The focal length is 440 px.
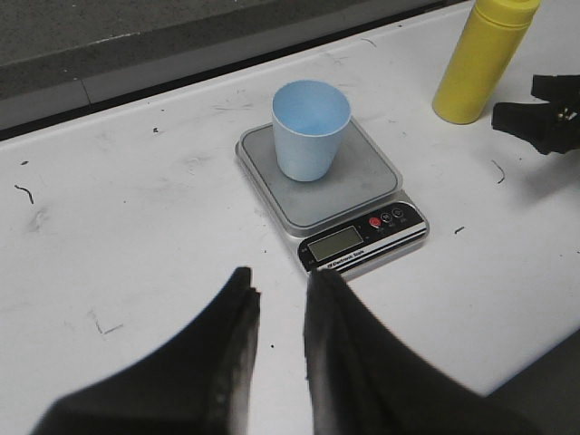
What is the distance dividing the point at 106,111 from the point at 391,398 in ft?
1.856

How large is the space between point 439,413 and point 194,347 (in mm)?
40

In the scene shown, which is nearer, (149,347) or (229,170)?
(149,347)

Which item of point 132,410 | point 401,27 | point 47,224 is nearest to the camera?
point 132,410

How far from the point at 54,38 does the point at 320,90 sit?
0.295 m

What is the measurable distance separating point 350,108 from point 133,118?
28.8 cm

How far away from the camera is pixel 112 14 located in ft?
1.691

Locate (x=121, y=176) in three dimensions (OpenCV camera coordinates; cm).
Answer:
(-18.9, -2.4, 49.9)

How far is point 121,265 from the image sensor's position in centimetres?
43.5

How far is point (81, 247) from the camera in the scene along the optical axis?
17.46 inches

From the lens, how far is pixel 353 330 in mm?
87

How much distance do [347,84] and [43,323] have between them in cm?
45.8

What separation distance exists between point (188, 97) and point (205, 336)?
53.6 centimetres

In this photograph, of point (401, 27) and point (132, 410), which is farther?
point (401, 27)

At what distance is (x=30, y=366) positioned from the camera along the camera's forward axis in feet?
1.228

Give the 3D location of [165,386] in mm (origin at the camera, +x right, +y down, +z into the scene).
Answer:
(-18, 27, 64)

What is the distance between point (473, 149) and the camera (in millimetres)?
558

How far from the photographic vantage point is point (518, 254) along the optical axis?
471mm

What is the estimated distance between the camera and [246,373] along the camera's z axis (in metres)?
0.099

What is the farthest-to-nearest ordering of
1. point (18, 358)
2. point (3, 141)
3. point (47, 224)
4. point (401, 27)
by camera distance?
point (401, 27) > point (3, 141) > point (47, 224) > point (18, 358)

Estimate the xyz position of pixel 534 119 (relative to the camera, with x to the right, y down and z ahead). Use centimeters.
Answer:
(23.8, -7.7, 43.9)

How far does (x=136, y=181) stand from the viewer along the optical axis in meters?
0.496

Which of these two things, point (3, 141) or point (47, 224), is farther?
point (3, 141)
